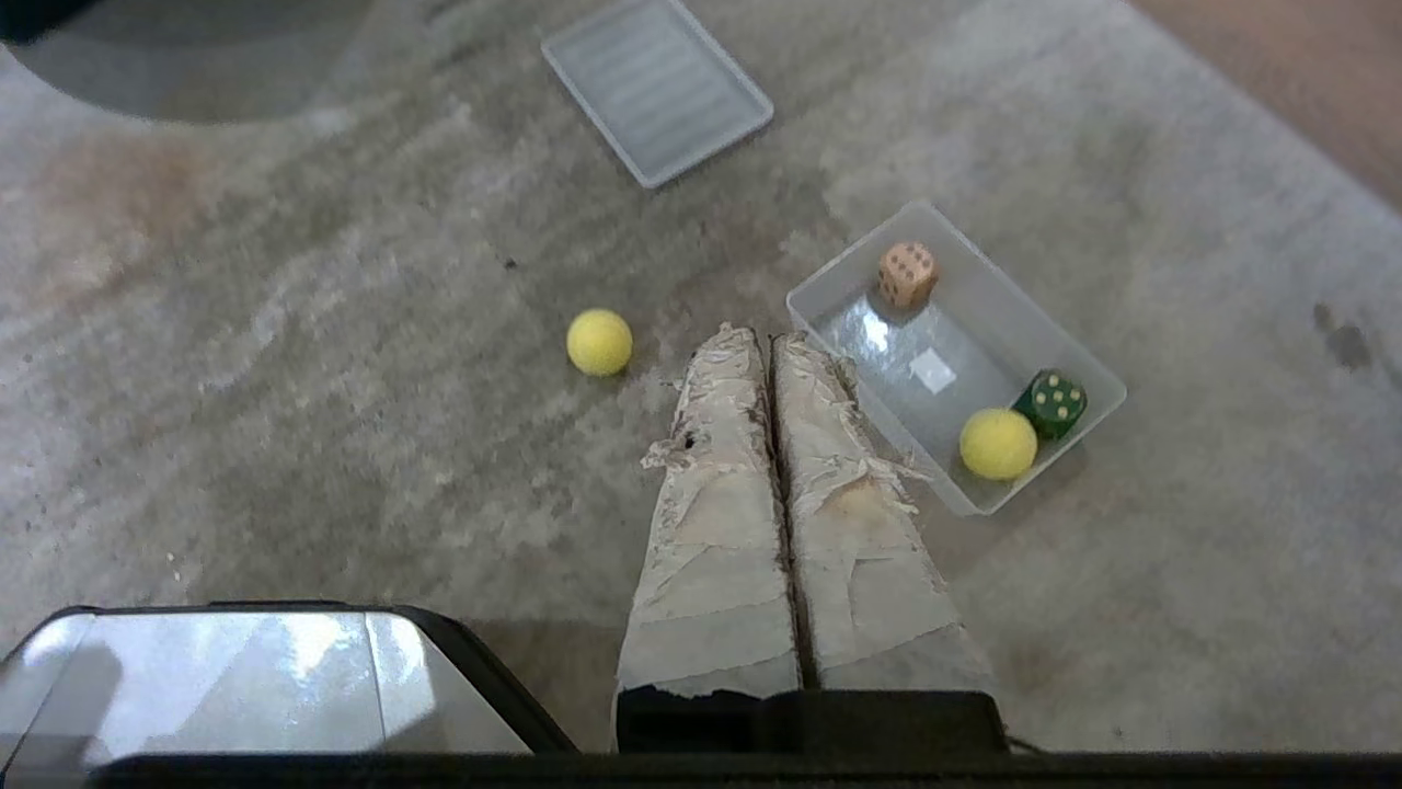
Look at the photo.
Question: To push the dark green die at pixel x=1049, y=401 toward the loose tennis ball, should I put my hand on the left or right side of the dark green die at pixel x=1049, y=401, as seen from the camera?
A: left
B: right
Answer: B

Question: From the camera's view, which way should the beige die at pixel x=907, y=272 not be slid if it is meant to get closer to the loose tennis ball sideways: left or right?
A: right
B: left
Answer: A

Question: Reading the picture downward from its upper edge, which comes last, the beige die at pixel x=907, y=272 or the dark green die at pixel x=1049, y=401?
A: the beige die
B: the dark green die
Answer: B

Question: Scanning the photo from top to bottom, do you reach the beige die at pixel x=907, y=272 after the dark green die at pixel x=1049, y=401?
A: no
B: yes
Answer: A

